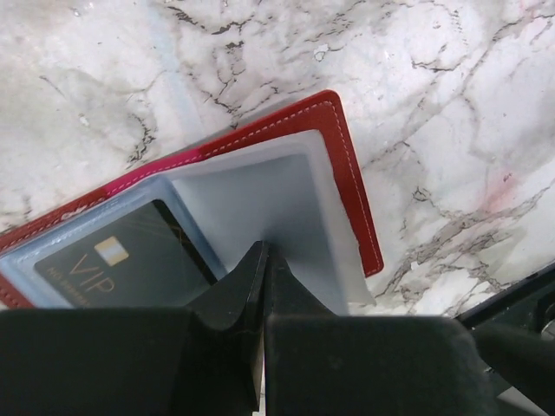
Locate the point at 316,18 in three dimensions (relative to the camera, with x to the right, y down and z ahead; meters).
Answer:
(0.015, -0.080, 0.139)

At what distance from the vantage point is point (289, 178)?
127 millimetres

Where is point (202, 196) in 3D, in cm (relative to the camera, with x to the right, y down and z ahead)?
(-3.2, -0.7, 14.1)

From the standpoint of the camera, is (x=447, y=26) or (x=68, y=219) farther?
(x=447, y=26)

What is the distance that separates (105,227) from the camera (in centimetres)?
13.6

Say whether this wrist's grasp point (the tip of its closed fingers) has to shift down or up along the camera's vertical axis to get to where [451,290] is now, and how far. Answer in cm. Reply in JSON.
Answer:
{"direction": "down", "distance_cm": 3.9}

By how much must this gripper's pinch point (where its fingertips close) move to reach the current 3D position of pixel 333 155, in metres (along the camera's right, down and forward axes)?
(0.031, -0.045, 0.006)

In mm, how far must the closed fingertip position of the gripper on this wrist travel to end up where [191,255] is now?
34

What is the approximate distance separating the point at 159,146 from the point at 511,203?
0.229 m

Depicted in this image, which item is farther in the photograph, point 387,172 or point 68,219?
point 387,172

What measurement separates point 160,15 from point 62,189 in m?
0.076

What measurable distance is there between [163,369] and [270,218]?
0.352 ft

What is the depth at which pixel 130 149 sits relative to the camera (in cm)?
13.4

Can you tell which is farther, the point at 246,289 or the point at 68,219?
the point at 68,219

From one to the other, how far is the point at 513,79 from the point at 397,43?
0.083 m

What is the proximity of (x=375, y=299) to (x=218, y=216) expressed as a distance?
5.06 inches

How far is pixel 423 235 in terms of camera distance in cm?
21.3

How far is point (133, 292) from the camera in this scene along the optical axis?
5.81 inches

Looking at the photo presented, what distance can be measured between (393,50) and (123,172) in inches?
5.16

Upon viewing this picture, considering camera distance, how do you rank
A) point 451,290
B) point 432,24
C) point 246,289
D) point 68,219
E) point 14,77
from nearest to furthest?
point 246,289, point 14,77, point 68,219, point 432,24, point 451,290

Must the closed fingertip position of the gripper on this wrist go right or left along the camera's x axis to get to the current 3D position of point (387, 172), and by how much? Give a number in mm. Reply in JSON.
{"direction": "right", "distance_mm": 64}

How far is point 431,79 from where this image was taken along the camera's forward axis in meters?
0.169

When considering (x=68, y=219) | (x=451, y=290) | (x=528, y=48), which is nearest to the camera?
(x=68, y=219)

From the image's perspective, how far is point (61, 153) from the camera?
0.415 feet

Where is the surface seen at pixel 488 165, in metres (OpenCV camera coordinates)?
(0.129, -0.029, 0.208)

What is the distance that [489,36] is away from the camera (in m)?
0.171

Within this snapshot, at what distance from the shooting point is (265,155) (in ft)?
0.413
